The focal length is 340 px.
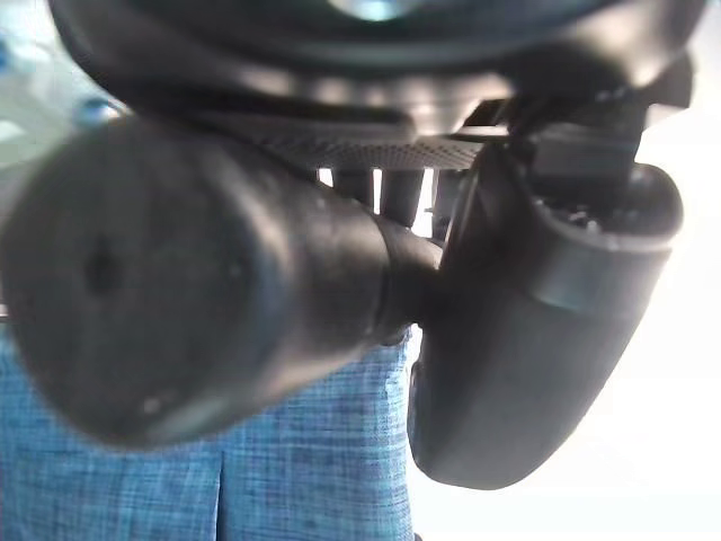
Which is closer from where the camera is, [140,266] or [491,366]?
[140,266]

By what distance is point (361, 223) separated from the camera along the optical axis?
68 mm

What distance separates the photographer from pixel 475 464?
8.6 cm

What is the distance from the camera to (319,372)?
0.198 ft

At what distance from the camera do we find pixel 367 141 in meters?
0.067

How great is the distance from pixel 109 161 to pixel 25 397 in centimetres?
27.7

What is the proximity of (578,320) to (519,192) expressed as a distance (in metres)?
0.026

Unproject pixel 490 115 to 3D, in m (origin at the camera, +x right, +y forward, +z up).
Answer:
(0.021, 0.062, 0.031)

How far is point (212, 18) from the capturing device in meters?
0.038

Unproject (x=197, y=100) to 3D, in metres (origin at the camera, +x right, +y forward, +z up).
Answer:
(-0.026, 0.050, 0.027)

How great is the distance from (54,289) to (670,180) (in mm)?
95

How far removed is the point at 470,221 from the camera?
0.212ft

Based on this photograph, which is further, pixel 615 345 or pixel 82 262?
pixel 615 345

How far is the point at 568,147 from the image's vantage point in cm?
5.5

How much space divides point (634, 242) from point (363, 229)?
0.154 feet

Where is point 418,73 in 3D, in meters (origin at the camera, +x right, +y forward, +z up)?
(0.006, 0.046, 0.029)

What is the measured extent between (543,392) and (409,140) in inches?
2.29

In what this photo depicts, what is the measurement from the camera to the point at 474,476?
8.9cm

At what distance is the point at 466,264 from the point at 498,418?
37 millimetres

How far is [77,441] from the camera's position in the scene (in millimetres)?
203

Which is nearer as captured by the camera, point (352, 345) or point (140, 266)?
point (140, 266)
